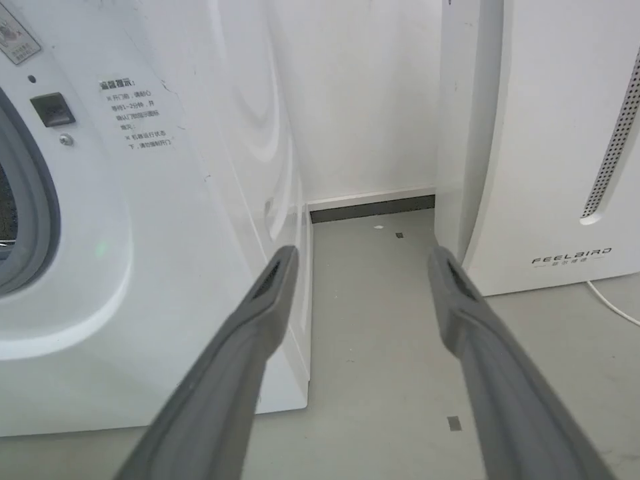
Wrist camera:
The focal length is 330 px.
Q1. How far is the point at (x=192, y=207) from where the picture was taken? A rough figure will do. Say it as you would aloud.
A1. Twenty-eight centimetres.

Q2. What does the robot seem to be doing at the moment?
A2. Facing the gap between two machines, gripper open and empty

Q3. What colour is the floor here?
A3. Pale grey

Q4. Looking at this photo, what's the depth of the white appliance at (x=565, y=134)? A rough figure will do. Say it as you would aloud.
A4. Thirty-nine centimetres.

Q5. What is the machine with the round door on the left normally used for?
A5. It is normally used for washing or drying clothes.

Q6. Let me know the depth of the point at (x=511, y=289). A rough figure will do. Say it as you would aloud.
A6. Sixty-one centimetres.

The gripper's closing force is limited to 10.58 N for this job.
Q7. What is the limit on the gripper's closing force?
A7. The closing force is limited to 10.58 N.

